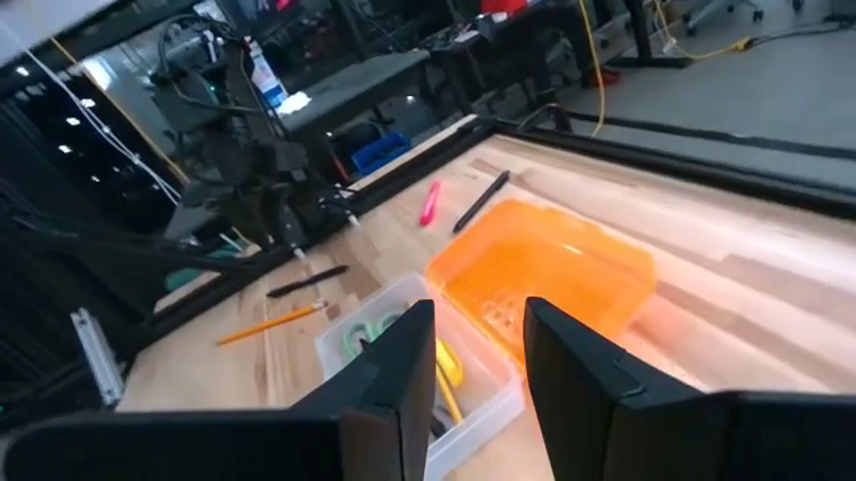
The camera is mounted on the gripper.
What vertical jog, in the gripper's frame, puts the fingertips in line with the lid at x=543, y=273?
0.123 m down.

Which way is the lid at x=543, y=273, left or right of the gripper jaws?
Right.

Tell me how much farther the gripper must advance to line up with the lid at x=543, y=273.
0.289 m.

